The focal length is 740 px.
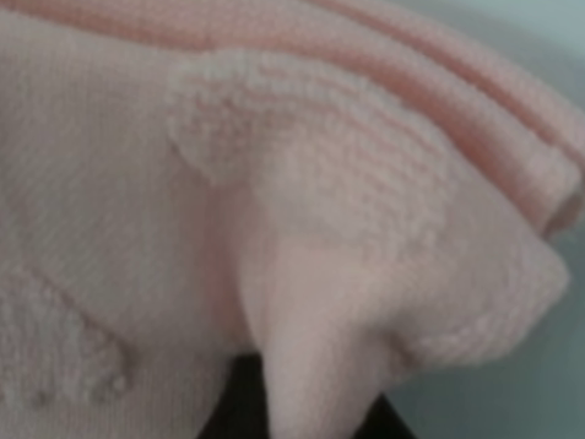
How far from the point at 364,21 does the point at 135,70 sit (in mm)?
28

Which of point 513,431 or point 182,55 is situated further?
point 513,431

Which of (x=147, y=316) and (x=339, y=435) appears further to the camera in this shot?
(x=147, y=316)

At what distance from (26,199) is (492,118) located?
0.196 feet

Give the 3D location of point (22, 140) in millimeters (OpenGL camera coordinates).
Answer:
(-34, 10, -92)

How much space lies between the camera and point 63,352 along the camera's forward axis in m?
0.106

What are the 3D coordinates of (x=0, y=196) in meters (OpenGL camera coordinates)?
(-0.038, 0.003, -0.097)

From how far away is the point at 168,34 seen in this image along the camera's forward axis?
0.090 metres

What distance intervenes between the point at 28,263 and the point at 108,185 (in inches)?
0.72

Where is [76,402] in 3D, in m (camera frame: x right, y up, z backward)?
(-0.032, -0.027, -0.110)

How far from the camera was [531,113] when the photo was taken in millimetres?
88

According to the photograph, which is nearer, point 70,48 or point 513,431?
point 70,48

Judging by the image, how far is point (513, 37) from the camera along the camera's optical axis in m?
0.094

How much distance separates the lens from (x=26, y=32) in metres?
0.089

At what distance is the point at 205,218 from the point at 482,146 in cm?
3.5

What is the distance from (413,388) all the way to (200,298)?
0.037m

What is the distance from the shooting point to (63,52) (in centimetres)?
8.8

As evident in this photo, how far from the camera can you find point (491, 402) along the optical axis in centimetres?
11.4

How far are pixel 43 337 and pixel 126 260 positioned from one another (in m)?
0.019

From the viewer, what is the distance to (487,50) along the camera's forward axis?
0.289 feet

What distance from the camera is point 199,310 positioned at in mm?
101
